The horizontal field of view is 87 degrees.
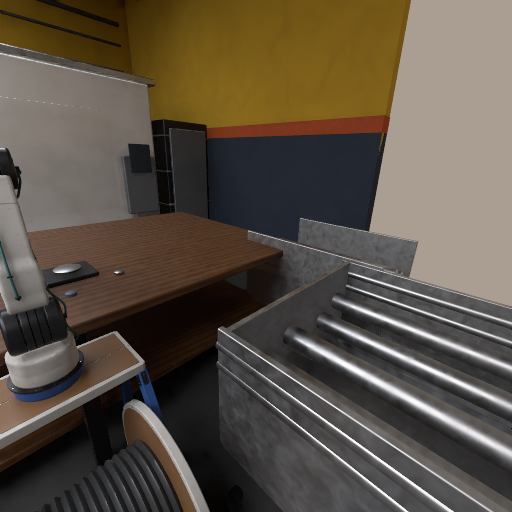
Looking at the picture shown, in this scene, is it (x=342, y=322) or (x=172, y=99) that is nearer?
(x=342, y=322)

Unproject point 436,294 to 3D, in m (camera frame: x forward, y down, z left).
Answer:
(1.212, 0.175, -0.820)

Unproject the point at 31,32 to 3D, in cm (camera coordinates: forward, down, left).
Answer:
(395.1, -331.0, 332.5)

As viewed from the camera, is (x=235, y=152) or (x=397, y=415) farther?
(x=235, y=152)

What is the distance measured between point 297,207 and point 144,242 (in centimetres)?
191.1

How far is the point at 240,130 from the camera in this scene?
354.0 cm

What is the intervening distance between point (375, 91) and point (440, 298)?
204.7cm

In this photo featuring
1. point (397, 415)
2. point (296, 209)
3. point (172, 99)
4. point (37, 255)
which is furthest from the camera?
point (172, 99)

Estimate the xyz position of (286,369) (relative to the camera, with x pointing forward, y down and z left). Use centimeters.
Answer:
(70.5, 30.0, -8.1)

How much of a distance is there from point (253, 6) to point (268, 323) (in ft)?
11.992

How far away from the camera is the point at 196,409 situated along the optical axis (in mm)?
1650

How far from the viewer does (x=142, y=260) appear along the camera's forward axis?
1.579m

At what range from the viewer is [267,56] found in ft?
9.938

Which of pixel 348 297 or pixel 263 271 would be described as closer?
pixel 348 297

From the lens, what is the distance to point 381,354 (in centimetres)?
113.8

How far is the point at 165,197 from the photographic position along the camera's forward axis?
12.572 ft

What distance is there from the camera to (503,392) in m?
0.913

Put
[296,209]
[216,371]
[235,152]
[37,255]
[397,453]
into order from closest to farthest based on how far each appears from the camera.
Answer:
[397,453] → [37,255] → [216,371] → [296,209] → [235,152]

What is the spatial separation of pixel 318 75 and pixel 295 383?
2.989m

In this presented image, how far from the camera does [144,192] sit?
3404 mm

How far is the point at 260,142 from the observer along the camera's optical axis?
3368 mm

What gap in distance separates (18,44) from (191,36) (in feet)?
8.372

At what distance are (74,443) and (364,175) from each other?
2.953 meters
